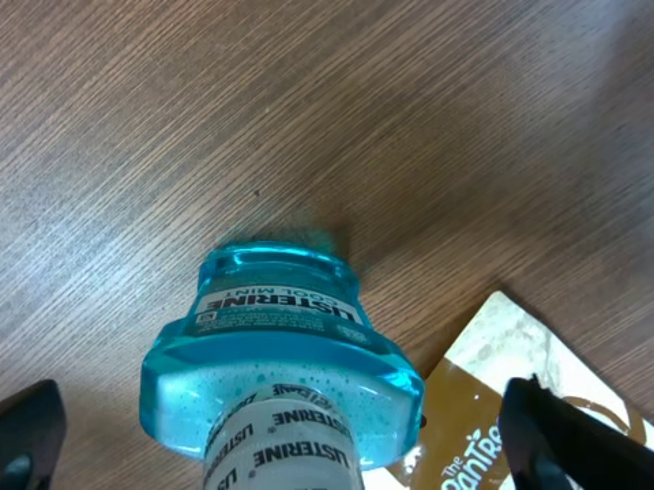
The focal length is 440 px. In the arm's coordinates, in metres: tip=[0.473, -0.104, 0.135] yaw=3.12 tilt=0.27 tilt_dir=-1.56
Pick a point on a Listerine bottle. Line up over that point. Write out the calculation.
Listerine bottle: pixel (281, 365)
Going straight down, the gripper lands at: (279, 401)
Offset right in the image ≈ 0.000 m
Offset up in the image ≈ 0.002 m
Image right, in the arm's axes = (cos(yaw), sin(yaw)) = (cos(3.12), sin(3.12)) = (-1.000, 0.022)
Image up, in the arm's axes = (-sin(yaw), cos(yaw)) = (-0.022, -1.000)
Move = offset right · image right + offset up · image up = 0.000 · (-1.000, 0.022) + 0.002 · (-0.022, -1.000) = (0.000, -0.002) m
Target = tip + move = (0.473, -0.104) + (0.000, -0.002) = (0.473, -0.106) m
Length of the move = √(0.000² + (-0.002)²) = 0.002 m
Lined up to begin with (within 0.02 m)? 0.002 < 0.02, so yes
